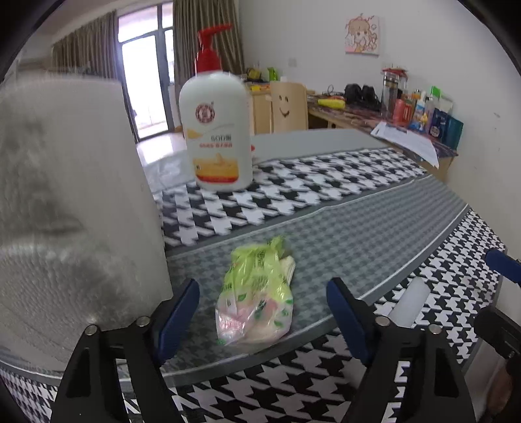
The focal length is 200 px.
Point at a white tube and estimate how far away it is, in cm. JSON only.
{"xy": [408, 302], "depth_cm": 12.1}
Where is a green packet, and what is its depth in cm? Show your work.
Location: (257, 293)
Endpoints: (221, 288), (291, 292)
Apparent span = √((291 − 221)² + (292 − 288)²) = 70 px
Physical span ≈ 4.4 cm
Distance from the camera = focal length × physical span ÷ apparent span = 200 × 4.4 ÷ 70 = 12.6 cm
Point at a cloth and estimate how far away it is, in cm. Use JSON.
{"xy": [358, 234], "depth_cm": 19.0}
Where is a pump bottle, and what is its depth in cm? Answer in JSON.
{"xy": [216, 133], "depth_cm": 19.2}
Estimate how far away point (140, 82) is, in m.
2.221
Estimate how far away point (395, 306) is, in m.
0.126
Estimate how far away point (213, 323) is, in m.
0.131
